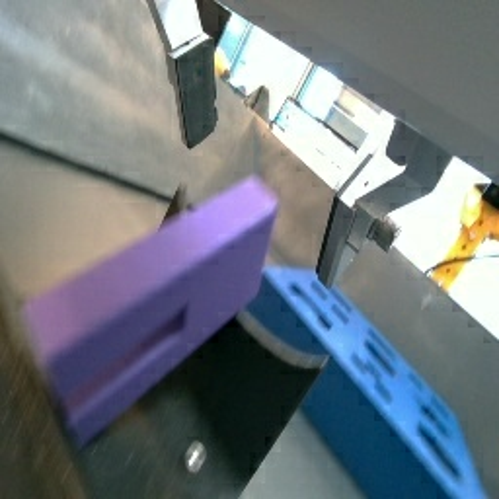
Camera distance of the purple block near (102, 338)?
96 mm.
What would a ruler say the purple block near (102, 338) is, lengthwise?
96 mm.
